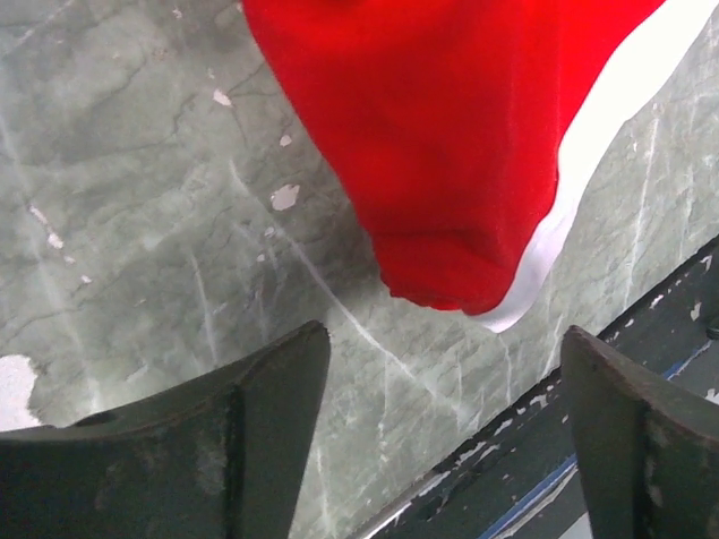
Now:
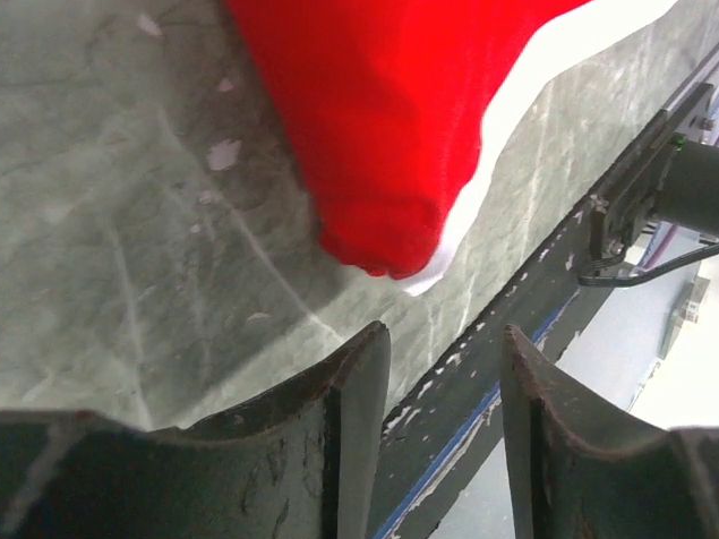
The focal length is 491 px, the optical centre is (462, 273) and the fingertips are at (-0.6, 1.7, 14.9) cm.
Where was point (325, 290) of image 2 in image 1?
[386, 319]
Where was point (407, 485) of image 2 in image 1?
[484, 522]
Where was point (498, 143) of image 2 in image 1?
[579, 179]
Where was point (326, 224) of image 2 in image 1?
[378, 257]
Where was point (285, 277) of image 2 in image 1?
[344, 304]
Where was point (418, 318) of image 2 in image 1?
[492, 355]
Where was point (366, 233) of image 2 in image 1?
[419, 267]
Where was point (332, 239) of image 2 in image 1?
[386, 271]
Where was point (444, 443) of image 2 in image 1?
[530, 486]
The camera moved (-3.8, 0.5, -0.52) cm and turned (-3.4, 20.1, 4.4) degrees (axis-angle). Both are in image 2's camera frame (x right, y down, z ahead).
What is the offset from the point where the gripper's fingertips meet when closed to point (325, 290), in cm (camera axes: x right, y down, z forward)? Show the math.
Same point in image 1: (386, 319)
Lens distortion: small
Corrected for the turn = (386, 319) rotated by (3.4, -20.1, -4.4) degrees = (195, 307)
Disparity in x = 195 - 325 = -130 px
Pixels from centre = 195 - 462 = -267 px
Depth = (focal length × move right - pixels from centre × move ahead) / disparity = (491 × (-3.8) - (-267) × (-0.52)) / (-130) = (-1865.8 - 138.84) / (-130) = -2004.64 / (-130) = 15.4 cm
Right of the camera = (x - centre x) × depth / focal length = (325 - 462) × 15.4 / 491 = -4.3 cm
Down from the camera = (y - centre y) × depth / focal length = (290 - 273) × 15.4 / 491 = 0.5 cm
From the fingertips = (right, down, depth) - fingertips = (-4.3, 0.5, 15.4) - (-0.6, 1.7, 14.9) = (-3.7, -1.2, 0.5) cm
If I closed now, would that point be between the fingertips? maybe
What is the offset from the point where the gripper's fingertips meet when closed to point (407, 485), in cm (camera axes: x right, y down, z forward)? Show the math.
Same point in image 1: (484, 522)
Lens distortion: small
Corrected for the turn = (484, 522) rotated by (3.4, -20.1, -4.4) degrees = (328, 500)
Disparity in x = 328 - 407 = -79 px
Pixels from centre = 328 - 462 = -134 px
Depth = (focal length × move right - pixels from centre × move ahead) / disparity = (491 × (-3.8) - (-134) × (-0.52)) / (-79) = (-1865.8 - 69.68) / (-79) = -1935.48 / (-79) = 24.5 cm
Right of the camera = (x - centre x) × depth / focal length = (407 - 462) × 24.5 / 491 = -2.7 cm
Down from the camera = (y - centre y) × depth / focal length = (485 - 273) × 24.5 / 491 = 10.6 cm
From the fingertips = (right, down, depth) - fingertips = (-2.7, 10.6, 24.5) - (-0.6, 1.7, 14.9) = (-2.1, 8.9, 9.6) cm
If I closed now, would that point be between the fingertips? no
